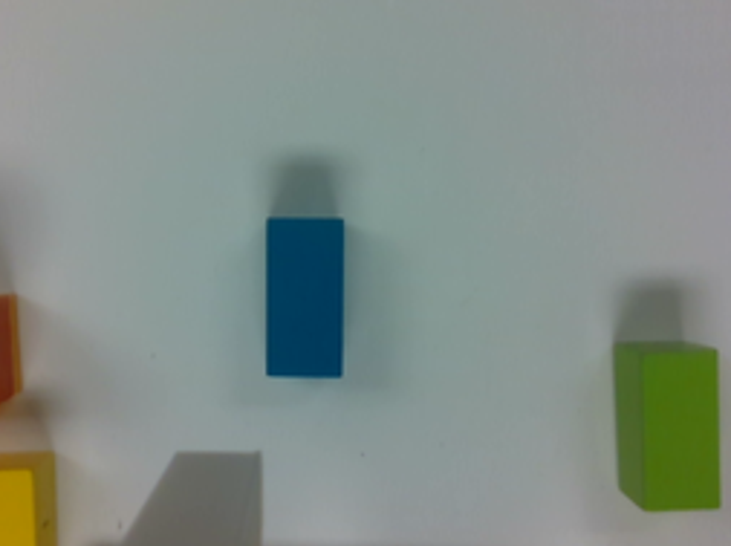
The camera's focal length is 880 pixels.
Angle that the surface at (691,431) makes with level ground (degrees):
1°
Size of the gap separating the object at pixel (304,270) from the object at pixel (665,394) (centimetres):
10.8cm
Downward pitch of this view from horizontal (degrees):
85°
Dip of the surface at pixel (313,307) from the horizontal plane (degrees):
1°
